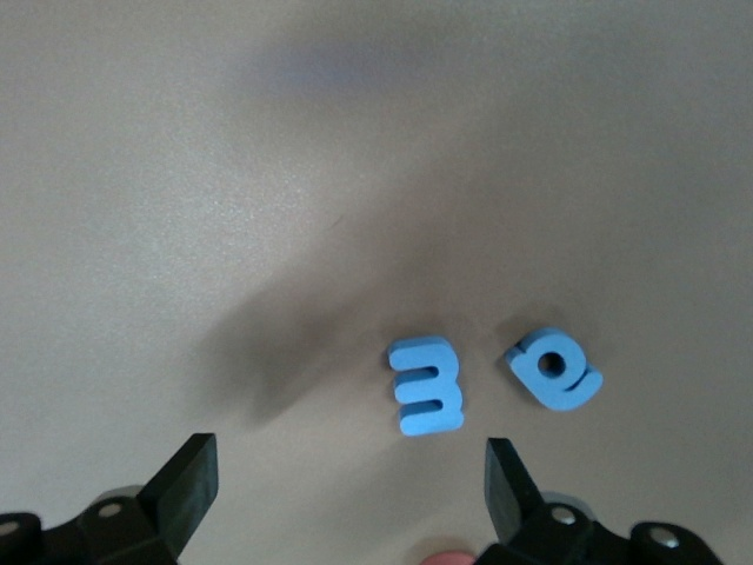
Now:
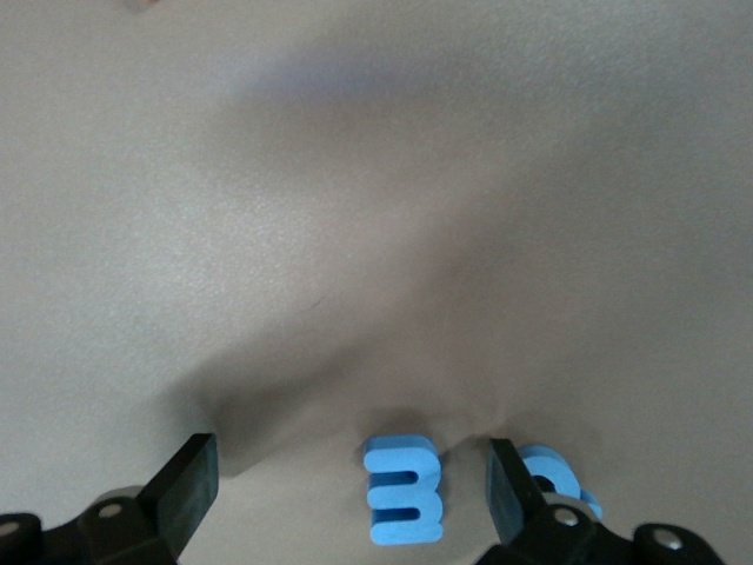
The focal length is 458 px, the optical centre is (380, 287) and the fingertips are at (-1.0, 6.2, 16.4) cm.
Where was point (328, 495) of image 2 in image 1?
[360, 398]
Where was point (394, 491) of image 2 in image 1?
[418, 386]
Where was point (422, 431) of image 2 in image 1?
[440, 330]
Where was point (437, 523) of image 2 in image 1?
[458, 411]
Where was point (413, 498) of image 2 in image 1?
[436, 391]
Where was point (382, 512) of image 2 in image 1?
[409, 406]
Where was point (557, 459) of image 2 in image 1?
[564, 337]
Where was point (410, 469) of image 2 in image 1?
[431, 364]
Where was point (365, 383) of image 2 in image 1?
[385, 292]
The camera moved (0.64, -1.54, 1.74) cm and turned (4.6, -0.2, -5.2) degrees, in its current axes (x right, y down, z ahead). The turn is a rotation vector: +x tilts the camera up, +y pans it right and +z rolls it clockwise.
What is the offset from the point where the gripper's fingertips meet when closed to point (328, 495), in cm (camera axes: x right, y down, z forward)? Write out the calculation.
Same point in image 1: (360, 398)
Lens distortion: small
Without the rotation = (360, 398) rotated by (-4.6, 0.2, 5.2) degrees = (349, 435)
Shift in y = 435 - 495 = -60 px
Pixels from centre = 435 - 287 = 148 px
Depth = (focal length · move down - pixels from centre · move ahead) / shift = (458 · (-1.54) - 148 · 1.74) / (-60) = (-705.32 - 257.52) / (-60) = -962.84 / (-60) = 16.0 cm
Right of the camera = (x - centre x) · depth / focal length = (328 - 380) · 16.0 / 458 = -1.8 cm
Down from the camera = (y - centre y) · depth / focal length = (495 - 287) · 16.0 / 458 = 7.3 cm
Offset = (right, down, depth) - fingertips = (-1.8, 7.3, 16.0) - (-1.0, 6.2, 16.4) = (-0.8, 1.1, -0.4) cm
Between the fingers? maybe
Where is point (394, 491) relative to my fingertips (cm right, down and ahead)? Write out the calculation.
Same point in image 1: (418, 386)
Lens distortion: small
Without the rotation = (418, 386) rotated by (-4.6, 0.2, 5.2) degrees = (409, 428)
Shift in y = 428 - 491 = -63 px
Pixels from centre = 428 - 287 = 141 px
Depth = (focal length · move down - pixels from centre · move ahead) / shift = (458 · (-1.54) - 141 · 1.74) / (-63) = (-705.32 - 245.34) / (-63) = -950.66 / (-63) = 15.1 cm
Right of the camera = (x - centre x) · depth / focal length = (394 - 380) · 15.1 / 458 = 0.5 cm
Down from the camera = (y - centre y) · depth / focal length = (491 - 287) · 15.1 / 458 = 6.7 cm
Offset = (right, down, depth) - fingertips = (0.5, 6.7, 15.1) - (-1.0, 6.2, 16.4) = (1.5, 0.5, -1.3) cm
Between the fingers? yes
